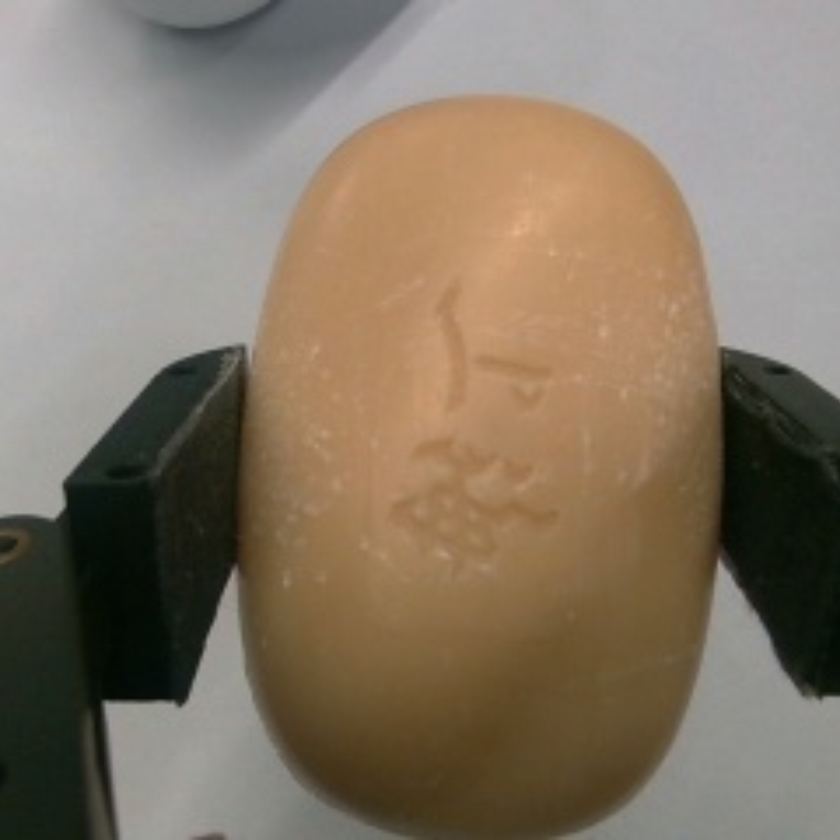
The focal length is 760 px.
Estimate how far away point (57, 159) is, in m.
0.225
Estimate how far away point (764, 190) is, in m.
0.215
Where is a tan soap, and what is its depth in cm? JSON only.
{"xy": [481, 414], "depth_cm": 7.7}
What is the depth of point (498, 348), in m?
0.079
